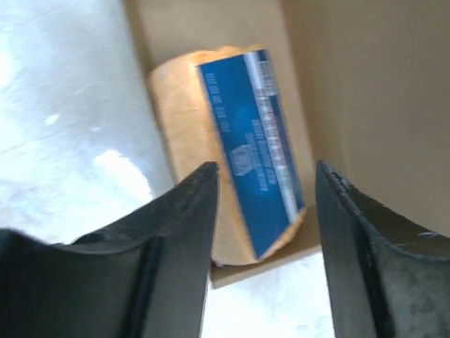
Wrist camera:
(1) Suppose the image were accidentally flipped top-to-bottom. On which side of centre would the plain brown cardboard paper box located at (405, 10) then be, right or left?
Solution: Right.
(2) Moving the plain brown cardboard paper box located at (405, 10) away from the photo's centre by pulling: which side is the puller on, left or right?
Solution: Right.
